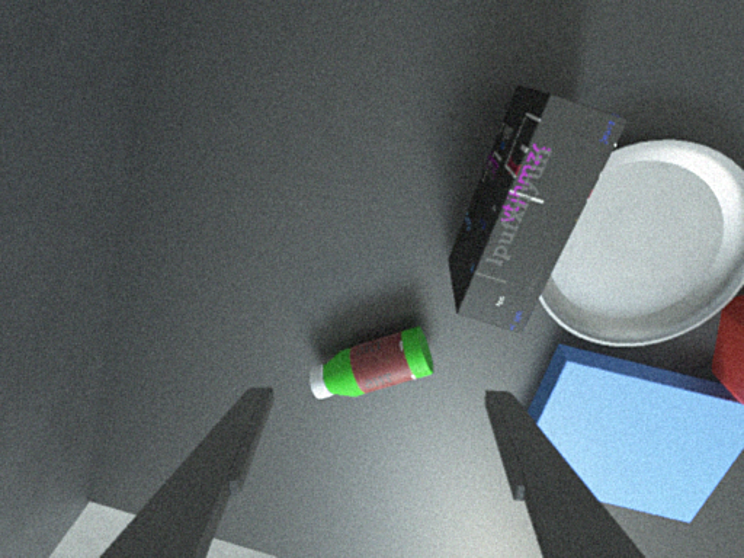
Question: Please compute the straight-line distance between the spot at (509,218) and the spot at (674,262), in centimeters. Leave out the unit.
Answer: 19.8

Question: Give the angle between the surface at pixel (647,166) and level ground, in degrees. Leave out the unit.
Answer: 3

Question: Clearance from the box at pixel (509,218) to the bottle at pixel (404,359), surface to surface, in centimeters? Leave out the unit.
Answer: 6.4

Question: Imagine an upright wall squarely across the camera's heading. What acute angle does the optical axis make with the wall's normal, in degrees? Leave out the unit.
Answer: 66

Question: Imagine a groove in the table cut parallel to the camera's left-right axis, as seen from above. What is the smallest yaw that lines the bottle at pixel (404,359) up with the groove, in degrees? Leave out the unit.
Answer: 22

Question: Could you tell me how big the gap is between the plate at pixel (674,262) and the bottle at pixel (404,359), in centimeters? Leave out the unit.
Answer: 10.7

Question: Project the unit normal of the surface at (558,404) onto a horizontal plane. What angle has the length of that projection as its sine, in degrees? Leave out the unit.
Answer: 0

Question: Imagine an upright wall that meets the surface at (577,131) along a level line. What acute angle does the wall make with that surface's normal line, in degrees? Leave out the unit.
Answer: 0

